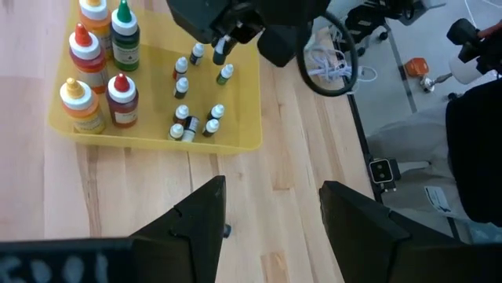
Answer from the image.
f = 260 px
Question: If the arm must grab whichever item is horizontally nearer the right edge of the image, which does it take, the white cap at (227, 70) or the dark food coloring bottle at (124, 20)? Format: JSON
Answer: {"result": "the white cap"}

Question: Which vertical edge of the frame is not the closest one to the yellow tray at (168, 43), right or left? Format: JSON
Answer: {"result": "right"}

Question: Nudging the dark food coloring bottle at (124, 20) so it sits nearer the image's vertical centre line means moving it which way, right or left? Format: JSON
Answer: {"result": "right"}

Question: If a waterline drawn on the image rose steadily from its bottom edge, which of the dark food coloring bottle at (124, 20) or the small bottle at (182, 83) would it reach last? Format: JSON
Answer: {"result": "the dark food coloring bottle"}

